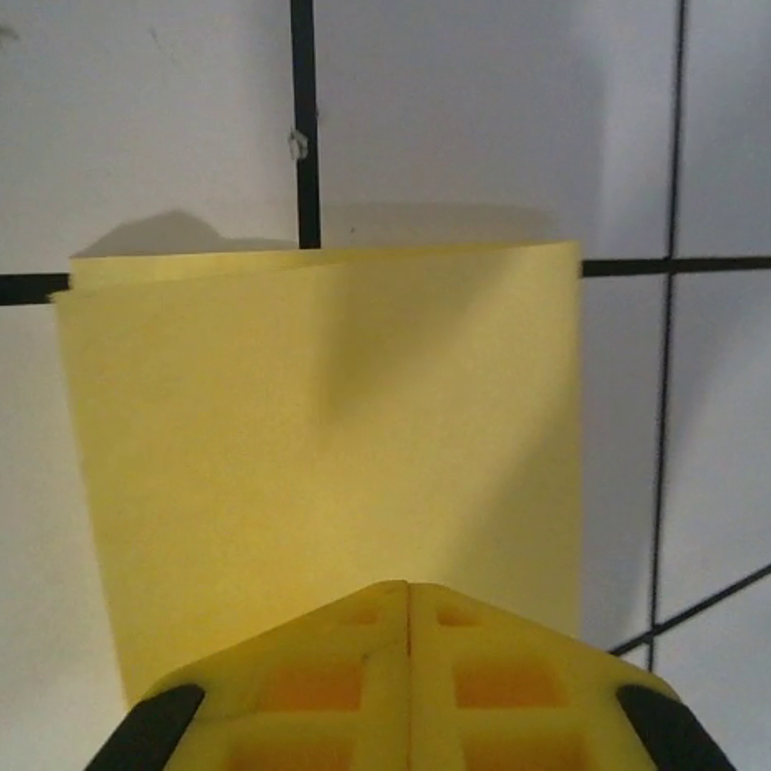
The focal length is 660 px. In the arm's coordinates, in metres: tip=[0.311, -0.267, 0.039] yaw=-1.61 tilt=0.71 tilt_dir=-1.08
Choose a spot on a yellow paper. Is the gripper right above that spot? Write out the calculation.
Yellow paper: pixel (343, 421)
Going straight down, the gripper lands at: (322, 562)
Error right in the picture ≈ 0.004 m
Error up in the picture ≈ 0.024 m
Picture right, in the arm's axes = (cos(yaw), sin(yaw)) = (cos(-1.61), sin(-1.61)) = (-0.039, -0.999)
Picture up, in the arm's axes = (-sin(yaw), cos(yaw)) = (0.999, -0.039)
Move = error right × picture right + error up × picture up = 0.004 × (-0.039, -0.999) + 0.024 × (0.999, -0.039) = (0.024, -0.005) m
New position = tip + move = (0.311, -0.267) + (0.024, -0.005) = (0.335, -0.272) m
Length of the move = √(0.024² + (-0.005)²) = 0.025 m
Lined up (within 0.02 m)? 0.025 ≥ 0.02, so no
